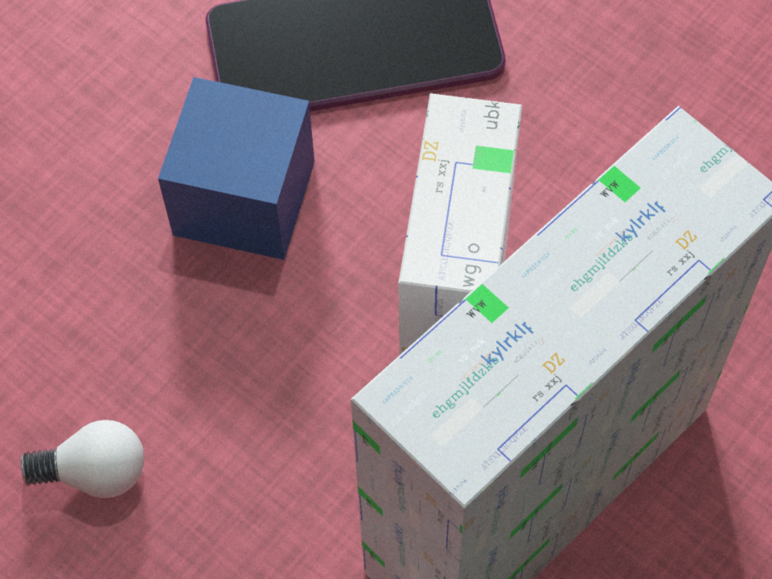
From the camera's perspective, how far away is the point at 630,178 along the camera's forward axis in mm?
674

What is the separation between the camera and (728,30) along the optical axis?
0.961 metres

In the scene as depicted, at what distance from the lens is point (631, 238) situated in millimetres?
663

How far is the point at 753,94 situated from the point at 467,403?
14.96 inches

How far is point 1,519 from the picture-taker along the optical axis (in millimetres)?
844

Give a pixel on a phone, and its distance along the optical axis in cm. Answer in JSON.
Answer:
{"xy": [353, 47], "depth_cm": 94.9}

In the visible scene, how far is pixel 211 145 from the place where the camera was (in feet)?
2.833

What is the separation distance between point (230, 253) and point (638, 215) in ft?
0.970

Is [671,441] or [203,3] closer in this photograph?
[671,441]

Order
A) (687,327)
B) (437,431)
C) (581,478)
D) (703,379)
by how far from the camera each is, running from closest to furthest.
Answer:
(437,431) < (687,327) < (581,478) < (703,379)

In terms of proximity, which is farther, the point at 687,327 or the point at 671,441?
the point at 671,441

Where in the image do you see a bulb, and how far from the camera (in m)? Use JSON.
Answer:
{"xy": [90, 461], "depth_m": 0.819}

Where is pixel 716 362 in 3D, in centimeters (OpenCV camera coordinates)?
(14.9, 3.3, 79.3)

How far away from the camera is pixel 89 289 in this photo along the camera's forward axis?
2.943ft

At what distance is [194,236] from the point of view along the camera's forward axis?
2.966 feet

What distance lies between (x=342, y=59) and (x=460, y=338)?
1.102ft

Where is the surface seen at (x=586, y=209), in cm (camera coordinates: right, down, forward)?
(7.6, -3.0, 66.9)

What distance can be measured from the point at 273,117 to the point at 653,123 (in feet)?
0.684

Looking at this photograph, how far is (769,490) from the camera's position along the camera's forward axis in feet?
2.775
